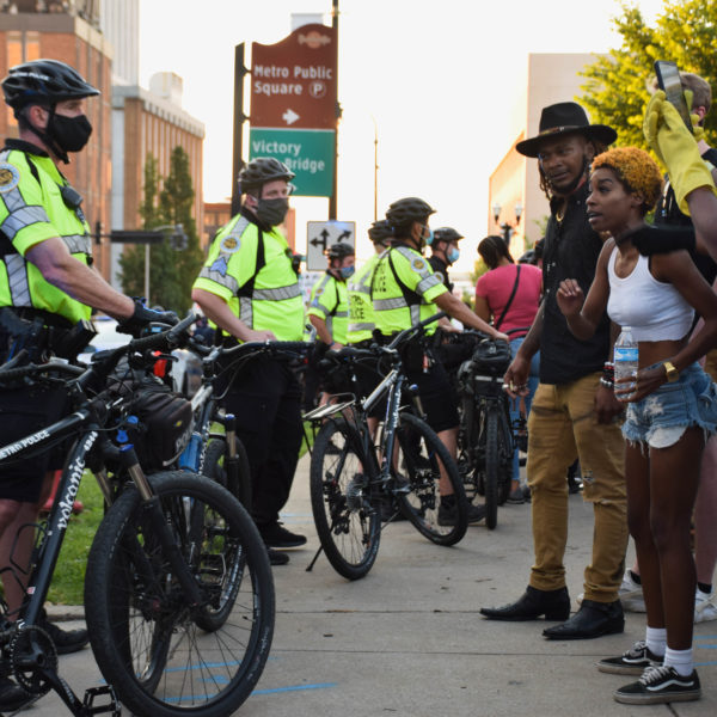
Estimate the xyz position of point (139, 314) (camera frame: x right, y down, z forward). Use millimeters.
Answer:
(-743, -148, 4242)

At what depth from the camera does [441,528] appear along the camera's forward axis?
7484mm

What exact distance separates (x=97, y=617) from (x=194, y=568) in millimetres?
613

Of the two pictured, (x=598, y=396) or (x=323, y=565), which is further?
(x=323, y=565)

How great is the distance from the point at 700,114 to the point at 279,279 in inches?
96.6

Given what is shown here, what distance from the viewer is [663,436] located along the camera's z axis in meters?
4.23

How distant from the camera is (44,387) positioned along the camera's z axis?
421 cm

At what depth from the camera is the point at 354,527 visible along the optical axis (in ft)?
21.7

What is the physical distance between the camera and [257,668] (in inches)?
162

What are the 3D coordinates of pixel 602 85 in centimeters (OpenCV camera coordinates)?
(570, -637, 2920)

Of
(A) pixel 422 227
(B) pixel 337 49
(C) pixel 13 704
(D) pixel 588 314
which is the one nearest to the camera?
(C) pixel 13 704

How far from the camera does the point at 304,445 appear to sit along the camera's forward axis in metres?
14.2

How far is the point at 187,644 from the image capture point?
4141mm

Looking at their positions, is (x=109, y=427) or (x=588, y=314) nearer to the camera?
(x=109, y=427)

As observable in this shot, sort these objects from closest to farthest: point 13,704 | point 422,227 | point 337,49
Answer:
point 13,704 < point 422,227 < point 337,49

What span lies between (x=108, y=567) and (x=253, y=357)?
9.76 ft

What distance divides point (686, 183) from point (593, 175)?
48 cm

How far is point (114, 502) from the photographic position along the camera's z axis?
13.0ft

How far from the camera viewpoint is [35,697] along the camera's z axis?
3668 mm

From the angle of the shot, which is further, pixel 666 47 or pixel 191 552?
pixel 666 47

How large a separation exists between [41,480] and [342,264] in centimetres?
966

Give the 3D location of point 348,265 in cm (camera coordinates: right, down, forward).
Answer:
(-11, -104, 1405)

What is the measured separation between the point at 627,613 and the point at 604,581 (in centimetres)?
56
